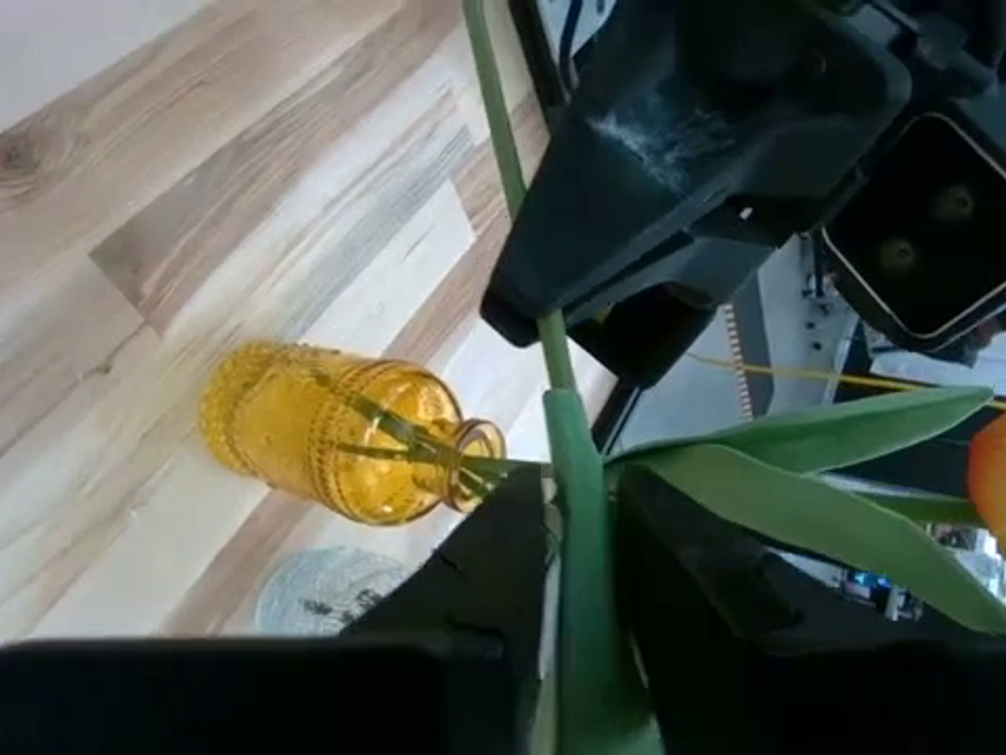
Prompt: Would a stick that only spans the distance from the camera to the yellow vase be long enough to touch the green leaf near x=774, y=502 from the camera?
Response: yes

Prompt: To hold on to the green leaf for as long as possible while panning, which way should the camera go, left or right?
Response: right

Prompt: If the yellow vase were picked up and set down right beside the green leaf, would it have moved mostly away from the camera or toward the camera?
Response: toward the camera

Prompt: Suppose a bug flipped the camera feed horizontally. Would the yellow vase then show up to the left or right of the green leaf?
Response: right

